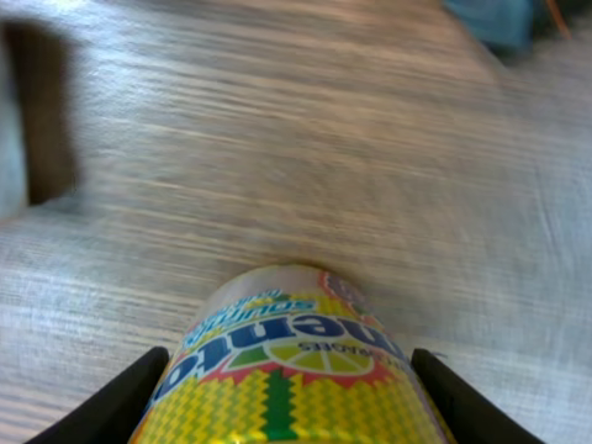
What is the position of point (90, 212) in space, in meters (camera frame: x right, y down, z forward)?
(-0.058, -0.003, 0.112)

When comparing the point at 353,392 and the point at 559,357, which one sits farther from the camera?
the point at 559,357

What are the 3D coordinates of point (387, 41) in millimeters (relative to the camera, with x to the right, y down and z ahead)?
(22, -43, 96)

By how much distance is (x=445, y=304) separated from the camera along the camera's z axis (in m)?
0.11

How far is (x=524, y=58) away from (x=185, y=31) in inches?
3.24

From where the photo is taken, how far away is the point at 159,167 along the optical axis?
107mm

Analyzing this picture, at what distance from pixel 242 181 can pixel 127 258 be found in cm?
4.1

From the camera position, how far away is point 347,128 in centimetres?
10.2

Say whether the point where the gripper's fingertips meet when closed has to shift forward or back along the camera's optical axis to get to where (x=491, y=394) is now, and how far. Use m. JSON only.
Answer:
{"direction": "forward", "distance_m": 0.026}

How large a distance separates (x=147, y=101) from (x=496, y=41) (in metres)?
0.08

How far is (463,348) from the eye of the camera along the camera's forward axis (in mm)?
118

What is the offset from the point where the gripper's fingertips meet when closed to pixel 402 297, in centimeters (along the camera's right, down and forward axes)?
(3.1, -1.3, 1.9)

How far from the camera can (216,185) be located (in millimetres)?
108

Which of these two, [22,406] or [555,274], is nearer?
[555,274]

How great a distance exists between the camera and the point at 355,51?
97mm

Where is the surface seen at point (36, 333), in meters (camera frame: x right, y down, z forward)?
(-0.082, 0.035, 0.124)

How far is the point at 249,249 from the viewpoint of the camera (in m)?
0.11

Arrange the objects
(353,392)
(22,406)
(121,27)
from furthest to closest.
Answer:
(22,406)
(121,27)
(353,392)

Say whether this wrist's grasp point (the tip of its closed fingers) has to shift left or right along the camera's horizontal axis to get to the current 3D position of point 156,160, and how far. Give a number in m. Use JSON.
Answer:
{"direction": "left", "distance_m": 0.036}

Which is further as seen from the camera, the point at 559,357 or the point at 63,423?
the point at 559,357

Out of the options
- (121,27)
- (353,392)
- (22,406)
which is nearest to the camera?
(353,392)

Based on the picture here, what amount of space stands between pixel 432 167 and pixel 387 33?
0.113 feet

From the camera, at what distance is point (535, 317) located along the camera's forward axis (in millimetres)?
114

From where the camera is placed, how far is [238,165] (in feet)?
0.35

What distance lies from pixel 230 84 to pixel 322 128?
0.03 metres

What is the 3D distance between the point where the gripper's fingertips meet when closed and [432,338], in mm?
47

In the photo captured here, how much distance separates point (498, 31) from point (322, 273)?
68 millimetres
